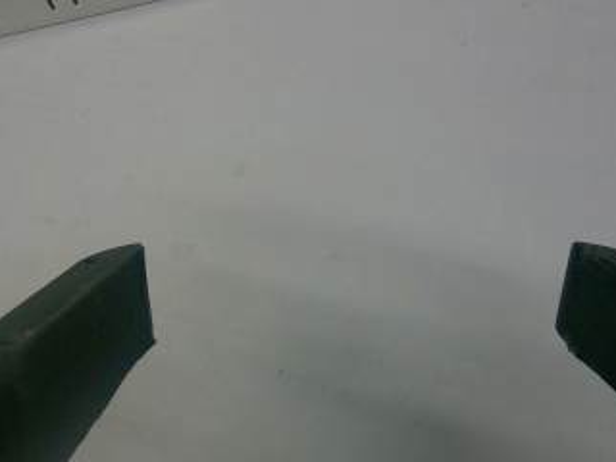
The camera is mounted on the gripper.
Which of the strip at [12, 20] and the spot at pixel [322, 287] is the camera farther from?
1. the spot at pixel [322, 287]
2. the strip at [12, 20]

2.

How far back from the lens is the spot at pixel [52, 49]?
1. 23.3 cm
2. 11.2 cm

1.

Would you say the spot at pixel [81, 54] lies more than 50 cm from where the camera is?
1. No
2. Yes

1.

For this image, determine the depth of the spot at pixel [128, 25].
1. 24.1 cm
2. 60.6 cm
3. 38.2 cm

1.

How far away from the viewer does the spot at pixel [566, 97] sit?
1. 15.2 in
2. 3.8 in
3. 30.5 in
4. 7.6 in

4.

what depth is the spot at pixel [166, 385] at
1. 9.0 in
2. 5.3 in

2.

